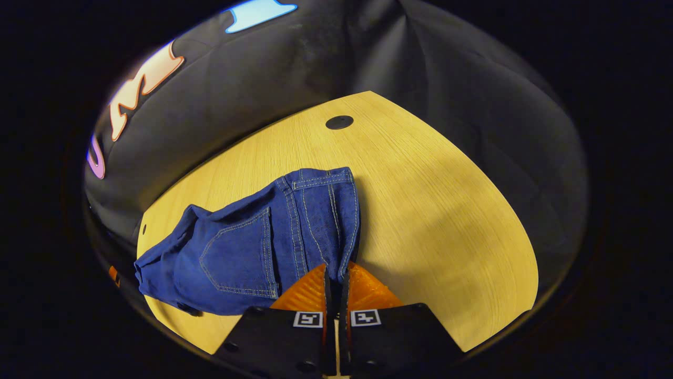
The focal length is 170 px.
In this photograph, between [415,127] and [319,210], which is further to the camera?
[415,127]

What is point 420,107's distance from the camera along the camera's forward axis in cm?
44.2

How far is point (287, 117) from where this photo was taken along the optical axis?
1.220 ft

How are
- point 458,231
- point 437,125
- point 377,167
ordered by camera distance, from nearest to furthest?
point 458,231 < point 377,167 < point 437,125

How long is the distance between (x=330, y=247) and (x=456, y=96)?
568 mm

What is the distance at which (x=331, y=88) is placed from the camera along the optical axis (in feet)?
1.15

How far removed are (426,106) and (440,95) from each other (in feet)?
0.23

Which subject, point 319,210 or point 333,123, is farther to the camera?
point 333,123

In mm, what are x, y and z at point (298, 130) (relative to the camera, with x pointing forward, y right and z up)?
(316, -78, 144)

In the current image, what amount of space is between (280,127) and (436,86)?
0.48 metres

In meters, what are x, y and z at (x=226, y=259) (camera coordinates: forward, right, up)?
(0.156, -0.131, -0.089)

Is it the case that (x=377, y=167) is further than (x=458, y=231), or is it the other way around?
(x=377, y=167)

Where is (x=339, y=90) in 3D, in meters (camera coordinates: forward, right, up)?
(0.363, 0.006, 0.301)

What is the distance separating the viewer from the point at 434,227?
15.0 cm

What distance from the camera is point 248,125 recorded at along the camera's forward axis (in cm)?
34.8

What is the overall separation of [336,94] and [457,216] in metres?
0.41

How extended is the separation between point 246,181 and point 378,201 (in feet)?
0.72

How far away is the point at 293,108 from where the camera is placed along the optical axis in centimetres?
36.3

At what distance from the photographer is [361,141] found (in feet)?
0.83

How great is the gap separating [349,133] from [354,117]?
65 millimetres

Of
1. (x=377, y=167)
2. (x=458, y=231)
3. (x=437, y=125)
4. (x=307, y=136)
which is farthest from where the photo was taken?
(x=437, y=125)

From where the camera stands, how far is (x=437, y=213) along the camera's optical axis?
157mm

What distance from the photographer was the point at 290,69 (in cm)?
26.4
